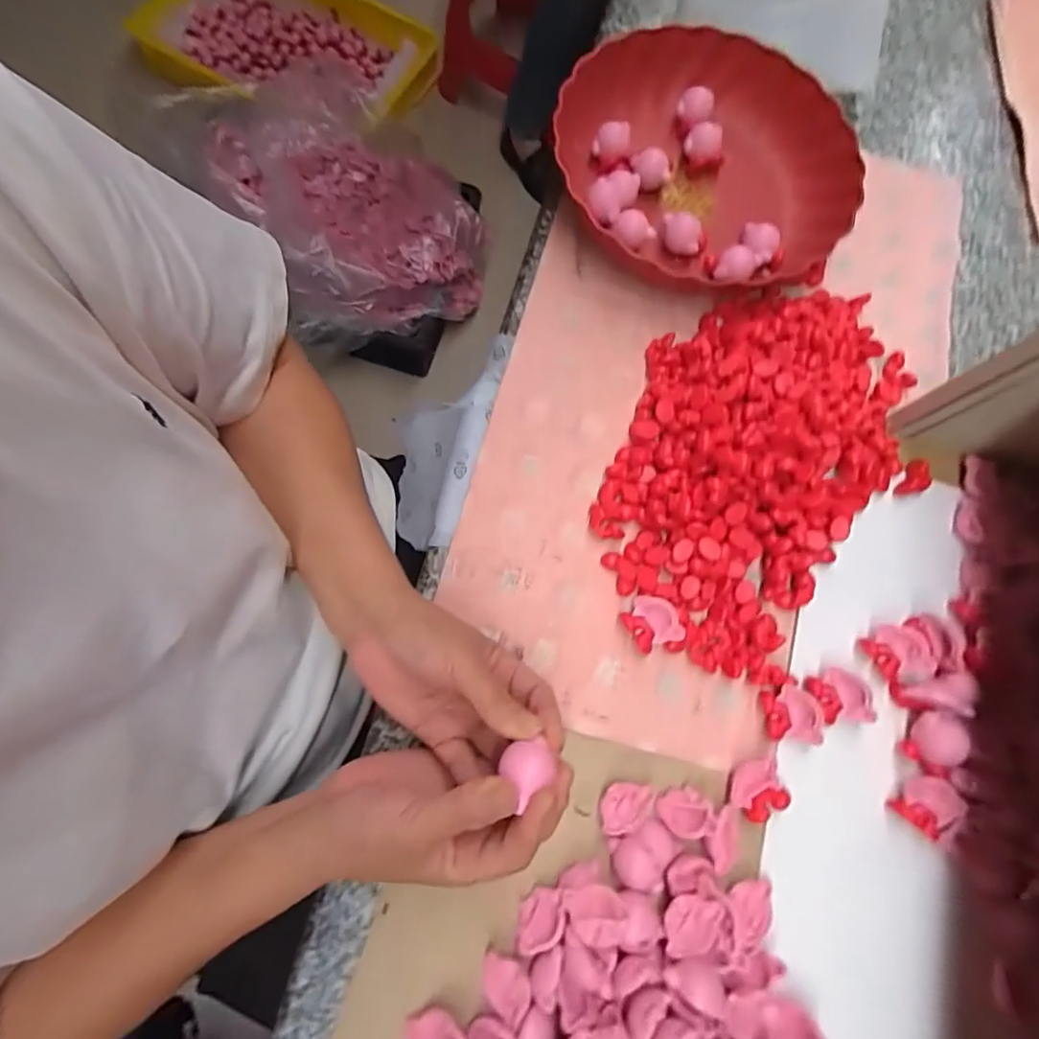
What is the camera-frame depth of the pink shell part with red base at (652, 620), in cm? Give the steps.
Edges: (622, 621), (680, 621)
Actual size parallel to the image plane: about 3.9 cm
Size in pixels = 680 - 622 = 58 px
Focal length: about 540 px
Depth = focal length * actual size / size in pixels = 540 * 3.9 / 58 = 36.3 cm
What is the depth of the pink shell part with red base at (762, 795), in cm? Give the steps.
Edges: (760, 758), (760, 824)
Actual size parallel to the image plane: about 4.2 cm
Size in pixels = 824 - 758 = 66 px
Depth = focal length * actual size / size in pixels = 540 * 4.2 / 66 = 34.4 cm
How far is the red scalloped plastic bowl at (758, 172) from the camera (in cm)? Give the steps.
Edges: (555, 159), (863, 161)
Actual size parallel to the image plane: about 25.1 cm
Size in pixels = sqrt((863 - 555)^2 + (161 - 159)^2) = 308 px
Depth = focal length * actual size / size in pixels = 540 * 25.1 / 308 = 44.0 cm
